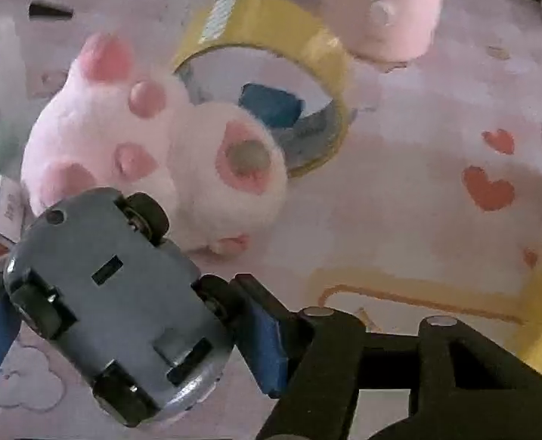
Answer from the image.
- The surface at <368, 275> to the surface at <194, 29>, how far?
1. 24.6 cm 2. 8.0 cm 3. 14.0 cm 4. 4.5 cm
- 3. 14.0 cm
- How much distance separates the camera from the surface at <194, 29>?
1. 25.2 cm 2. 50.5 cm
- 1. 25.2 cm
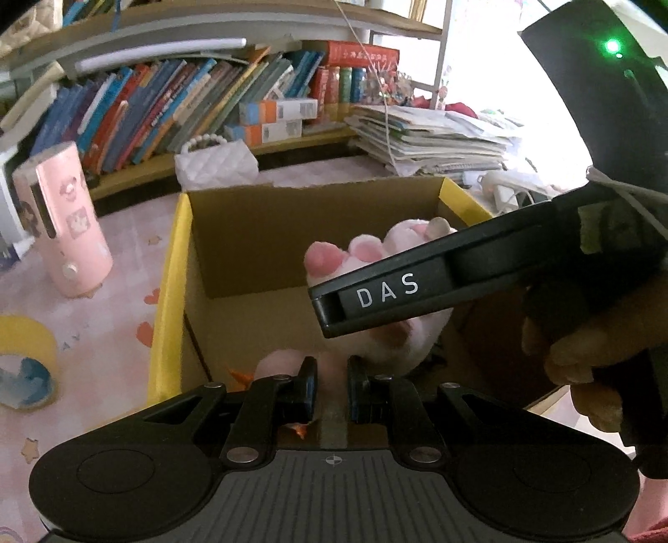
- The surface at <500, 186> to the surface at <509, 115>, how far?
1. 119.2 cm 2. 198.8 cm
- 1. 119.2 cm
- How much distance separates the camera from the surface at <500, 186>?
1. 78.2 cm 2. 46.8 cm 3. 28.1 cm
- 2. 46.8 cm
